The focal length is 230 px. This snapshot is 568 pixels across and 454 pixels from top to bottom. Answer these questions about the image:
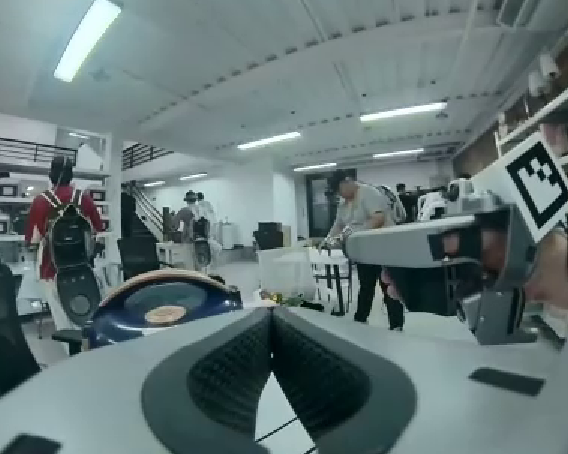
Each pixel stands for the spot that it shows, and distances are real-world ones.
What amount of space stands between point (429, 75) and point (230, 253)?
548.3 cm

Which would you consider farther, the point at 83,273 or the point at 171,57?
the point at 171,57

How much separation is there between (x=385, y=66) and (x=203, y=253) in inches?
145.83

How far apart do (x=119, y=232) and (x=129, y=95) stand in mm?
2059

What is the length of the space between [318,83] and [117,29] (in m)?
2.38

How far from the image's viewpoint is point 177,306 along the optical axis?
1.182 ft

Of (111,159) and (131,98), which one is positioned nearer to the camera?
(131,98)

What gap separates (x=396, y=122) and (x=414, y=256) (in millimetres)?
4754

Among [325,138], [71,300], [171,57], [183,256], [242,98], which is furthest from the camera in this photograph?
[325,138]

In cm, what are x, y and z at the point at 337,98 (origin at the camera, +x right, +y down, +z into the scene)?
(83.1, -190.4, 300.5)

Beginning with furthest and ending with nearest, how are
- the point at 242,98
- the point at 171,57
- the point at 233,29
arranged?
the point at 242,98 → the point at 171,57 → the point at 233,29

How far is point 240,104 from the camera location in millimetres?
3024

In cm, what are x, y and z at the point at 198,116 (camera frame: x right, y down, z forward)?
(-139.2, -179.8, 325.2)

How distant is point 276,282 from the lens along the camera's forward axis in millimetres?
1829

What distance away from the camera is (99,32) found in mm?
933

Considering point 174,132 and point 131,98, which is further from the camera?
point 174,132

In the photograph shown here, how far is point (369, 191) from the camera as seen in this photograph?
189.9 cm

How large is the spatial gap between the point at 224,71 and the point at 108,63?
131.8cm

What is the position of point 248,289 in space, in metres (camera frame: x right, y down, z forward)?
(-0.574, 1.030, 3.608)

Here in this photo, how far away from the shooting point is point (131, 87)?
7.132 ft

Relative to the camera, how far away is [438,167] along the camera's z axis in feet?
16.98

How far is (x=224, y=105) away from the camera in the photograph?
3012 millimetres

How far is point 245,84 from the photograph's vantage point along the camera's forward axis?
2.34 meters
